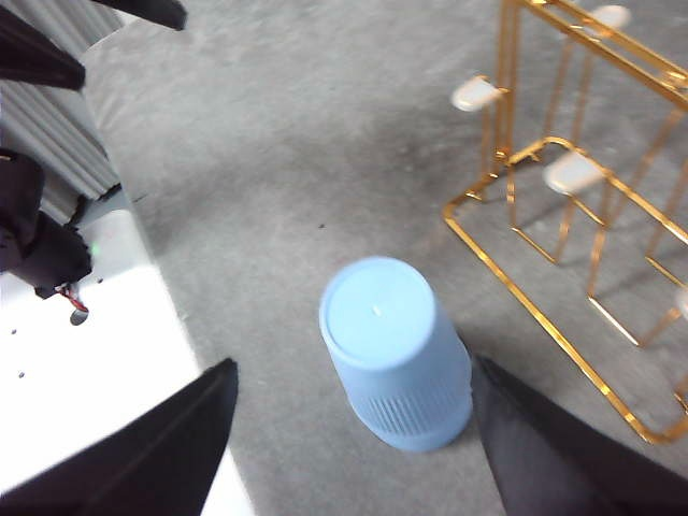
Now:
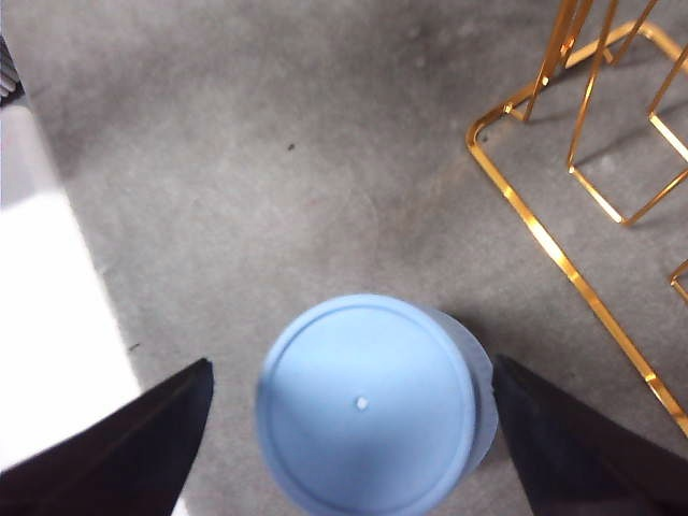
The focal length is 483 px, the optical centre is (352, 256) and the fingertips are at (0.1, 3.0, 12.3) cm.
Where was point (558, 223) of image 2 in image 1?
[510, 266]
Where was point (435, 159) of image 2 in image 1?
[423, 229]
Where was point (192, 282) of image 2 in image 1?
[251, 321]
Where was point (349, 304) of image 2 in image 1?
[363, 266]
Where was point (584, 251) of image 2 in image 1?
[529, 283]
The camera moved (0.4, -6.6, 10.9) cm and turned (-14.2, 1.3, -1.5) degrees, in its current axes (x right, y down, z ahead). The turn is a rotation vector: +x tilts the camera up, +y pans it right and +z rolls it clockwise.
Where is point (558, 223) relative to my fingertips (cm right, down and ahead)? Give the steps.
Same point in image 1: (510, 266)
Lens distortion: small
Corrected for the turn = (510, 266) rotated by (14.2, -1.3, 1.5) degrees = (503, 149)
Parallax in y = 149 − 223 = -74 px
Pixels from centre = 149 − 256 = -107 px
Depth = (focal length × move down − pixels from centre × move ahead) ÷ parallax = (483 × (-6.6) − (-107) × 10.9) ÷ (-74) = (-3187.8 − (-1166.3)) ÷ (-74) = -2021.5 ÷ (-74) = 27.3 cm
Right of the camera = (x − centre x) × depth ÷ focal length = (558 − 352) × 27.3 ÷ 483 = 11.6 cm
Down from the camera = (y − centre y) × depth ÷ focal length = (223 − 256) × 27.3 ÷ 483 = -1.9 cm
Offset = (right, down, depth) − fingertips = (11.6, -1.9, 27.3) − (0.1, 3.0, 12.3) = (11.5, -4.9, 15.0) cm
Would closing now pinch that exact spot? no
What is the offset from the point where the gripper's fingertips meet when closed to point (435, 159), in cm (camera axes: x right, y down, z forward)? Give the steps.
Same point in image 1: (423, 229)
Lens distortion: small
Corrected for the turn = (423, 229) rotated by (14.2, -1.3, 1.5) degrees = (417, 107)
Parallax in y = 107 − 159 = -52 px
Pixels from centre = 107 − 256 = -149 px
Depth = (focal length × move down − pixels from centre × move ahead) ÷ parallax = (483 × (-6.6) − (-149) × 10.9) ÷ (-52) = (-3187.8 − (-1624.1)) ÷ (-52) = -1563.7 ÷ (-52) = 30.1 cm
Right of the camera = (x − centre x) × depth ÷ focal length = (435 − 352) × 30.1 ÷ 483 = 5.2 cm
Down from the camera = (y − centre y) × depth ÷ focal length = (159 − 256) × 30.1 ÷ 483 = -6.0 cm
Offset = (right, down, depth) − fingertips = (5.2, -6.0, 30.1) − (0.1, 3.0, 12.3) = (5.1, -9.0, 17.8) cm
Would closing now pinch that exact spot? no
